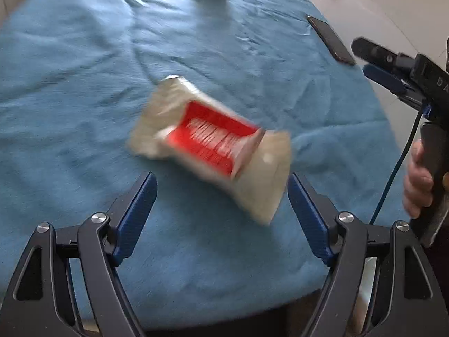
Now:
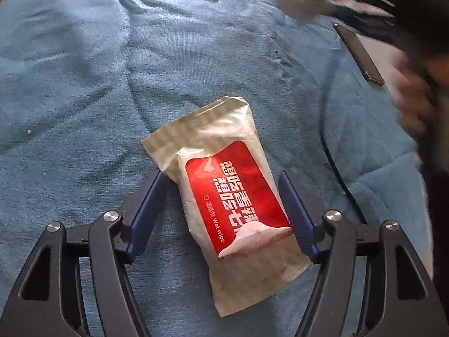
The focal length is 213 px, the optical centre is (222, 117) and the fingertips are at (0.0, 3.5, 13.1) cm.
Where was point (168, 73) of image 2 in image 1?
[160, 44]
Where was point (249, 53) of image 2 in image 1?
[222, 33]
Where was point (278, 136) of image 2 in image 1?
[242, 85]
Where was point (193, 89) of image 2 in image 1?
[178, 54]
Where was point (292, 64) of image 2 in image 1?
[259, 42]
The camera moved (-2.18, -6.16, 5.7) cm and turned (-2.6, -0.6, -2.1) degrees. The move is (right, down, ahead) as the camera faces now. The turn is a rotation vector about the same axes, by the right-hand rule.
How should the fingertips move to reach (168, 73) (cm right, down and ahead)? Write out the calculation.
Same point in image 1: (160, 44)
Lens distortion: too large to triangulate
Depth by eye ≈ 16.8 cm
Right of the camera ≈ -4.4 cm
Down from the camera ≈ -3.7 cm
From the fingertips = (right, down, depth) − fingertips = (-4.4, -3.7, 16.8) − (0.0, 3.5, 13.1) = (-4.4, -7.2, 3.7) cm
Between the fingers? no
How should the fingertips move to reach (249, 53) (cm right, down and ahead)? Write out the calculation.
Same point in image 1: (222, 33)
Lens distortion: too large to triangulate
Depth by eye ≈ 22.1 cm
Right of the camera ≈ 2.8 cm
Down from the camera ≈ -7.0 cm
From the fingertips = (right, down, depth) − fingertips = (2.8, -7.0, 22.1) − (0.0, 3.5, 13.1) = (2.8, -10.5, 9.0) cm
Between the fingers? no
